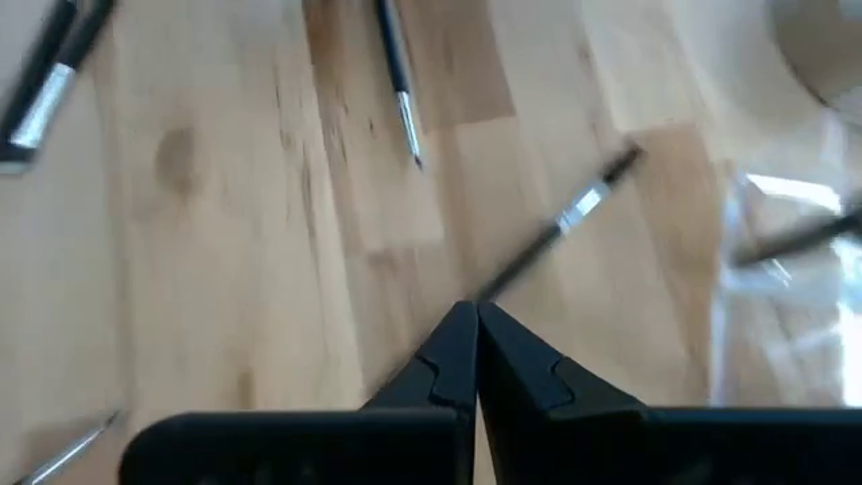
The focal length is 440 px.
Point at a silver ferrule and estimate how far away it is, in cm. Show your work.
Pixel: (28, 135)
Endpoints: (21, 148), (64, 65)
Size in the image = √((64 − 21)² + (148 − 65)²) = 93 px
Actual size ≈ 4.1 cm
Distance from the camera = focal length × actual size ÷ size in the image = 440 × 4.1 ÷ 93 = 19.4 cm
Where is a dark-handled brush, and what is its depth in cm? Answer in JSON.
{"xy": [63, 45], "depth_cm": 19.6}
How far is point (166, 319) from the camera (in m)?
0.176
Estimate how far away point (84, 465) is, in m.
0.164
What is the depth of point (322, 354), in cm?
17.4
